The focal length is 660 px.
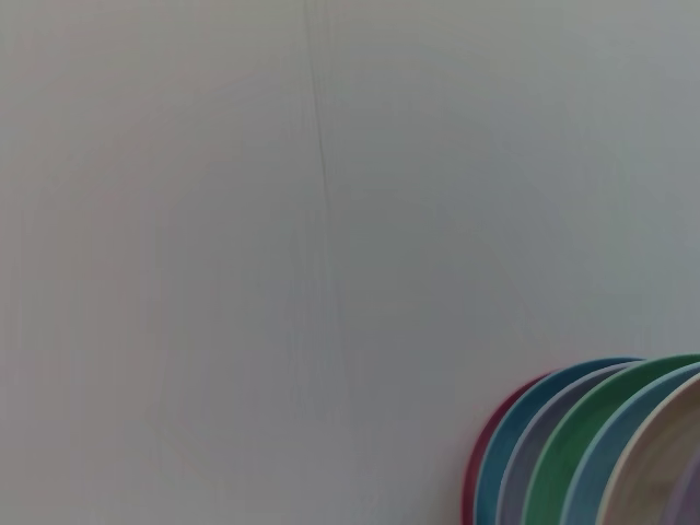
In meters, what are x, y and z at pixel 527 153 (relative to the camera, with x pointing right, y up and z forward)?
(0.119, 0.072, 0.431)

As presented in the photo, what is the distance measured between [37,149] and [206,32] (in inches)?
4.97

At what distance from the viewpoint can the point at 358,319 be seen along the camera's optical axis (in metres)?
0.407

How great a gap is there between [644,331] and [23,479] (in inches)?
14.95

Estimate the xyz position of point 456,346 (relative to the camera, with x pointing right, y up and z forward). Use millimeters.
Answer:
(70, -50, 409)

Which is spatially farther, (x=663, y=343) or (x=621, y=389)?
(x=663, y=343)

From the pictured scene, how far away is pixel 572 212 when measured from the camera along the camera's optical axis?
1.402ft

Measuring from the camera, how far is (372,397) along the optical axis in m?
0.401

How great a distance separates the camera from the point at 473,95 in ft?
1.424

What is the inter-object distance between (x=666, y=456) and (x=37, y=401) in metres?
0.326

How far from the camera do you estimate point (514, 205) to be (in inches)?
16.73

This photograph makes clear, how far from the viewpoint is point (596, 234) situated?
42.7 cm

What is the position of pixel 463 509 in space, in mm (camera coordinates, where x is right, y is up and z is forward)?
(71, -144, 396)

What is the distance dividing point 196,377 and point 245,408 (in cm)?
3.4

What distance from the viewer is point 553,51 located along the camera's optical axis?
0.443 metres

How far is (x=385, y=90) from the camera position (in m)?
0.429

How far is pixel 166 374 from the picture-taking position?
15.51 inches

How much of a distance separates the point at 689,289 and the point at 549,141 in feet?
0.423

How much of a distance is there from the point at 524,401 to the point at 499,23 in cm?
24.6
